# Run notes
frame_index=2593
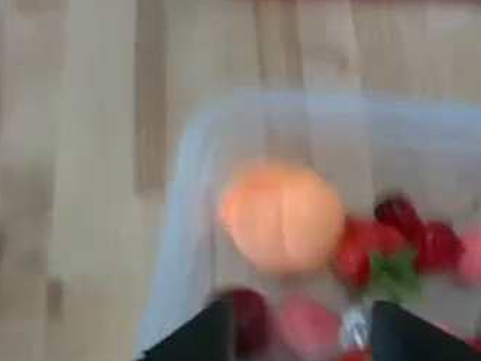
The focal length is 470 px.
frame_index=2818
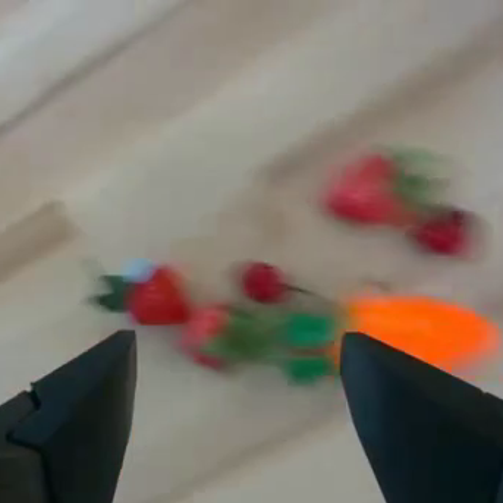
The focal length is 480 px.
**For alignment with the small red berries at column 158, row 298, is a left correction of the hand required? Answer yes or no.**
Yes

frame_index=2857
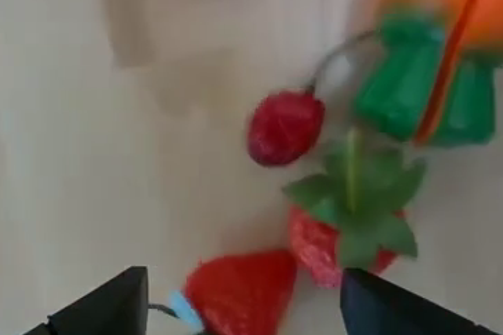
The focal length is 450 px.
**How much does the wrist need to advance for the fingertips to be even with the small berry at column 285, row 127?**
3.5cm

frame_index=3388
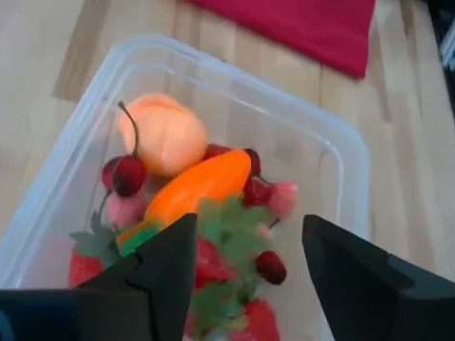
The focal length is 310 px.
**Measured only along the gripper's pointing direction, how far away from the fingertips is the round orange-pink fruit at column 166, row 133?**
9.7cm

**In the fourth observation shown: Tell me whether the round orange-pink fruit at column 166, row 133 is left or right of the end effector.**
Left

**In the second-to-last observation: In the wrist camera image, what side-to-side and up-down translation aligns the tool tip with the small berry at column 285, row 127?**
1.3cm to the right; 3.3cm up

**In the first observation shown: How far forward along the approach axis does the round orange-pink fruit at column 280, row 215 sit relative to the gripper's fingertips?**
10.9cm

